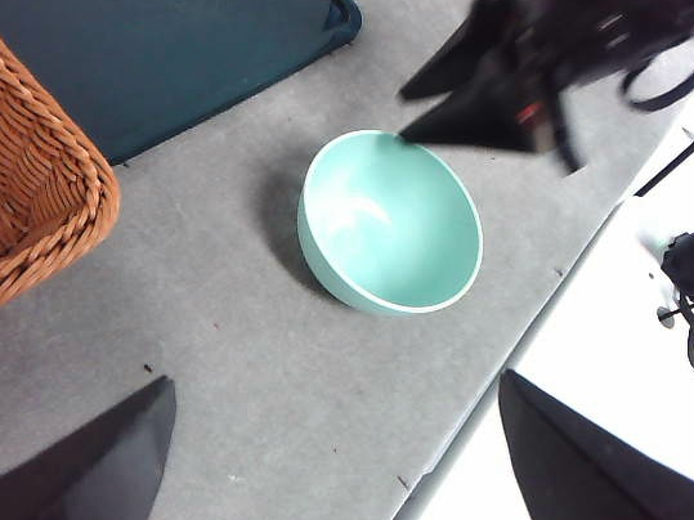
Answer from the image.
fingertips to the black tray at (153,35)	0.34 m
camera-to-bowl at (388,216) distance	0.41 m
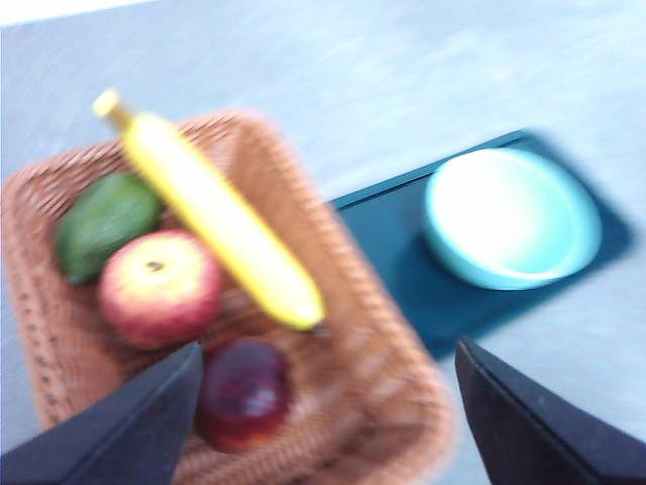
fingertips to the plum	0.14 m
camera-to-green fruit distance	0.30 m
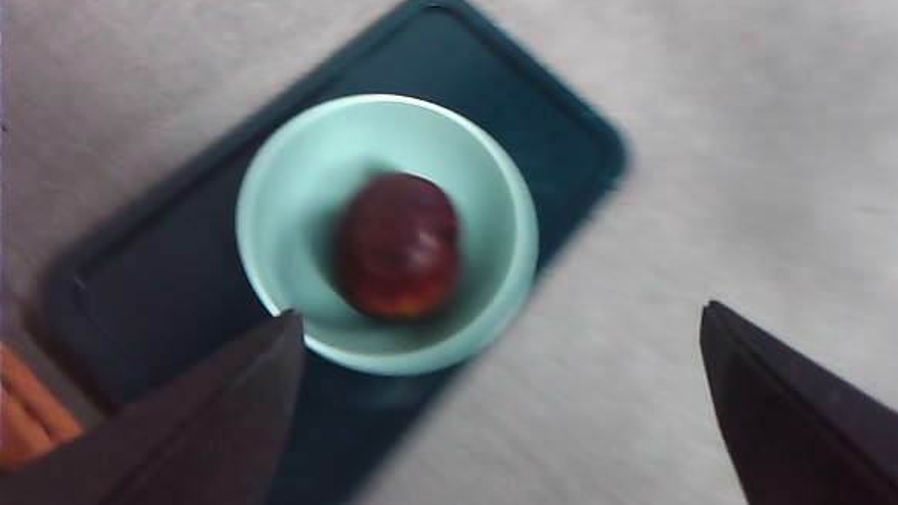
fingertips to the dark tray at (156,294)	0.25 m
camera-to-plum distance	0.31 m
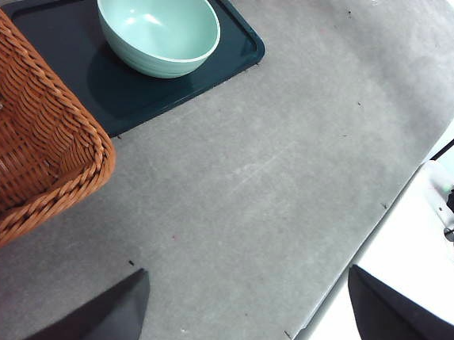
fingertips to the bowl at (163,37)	0.37 m
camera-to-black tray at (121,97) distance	0.36 m
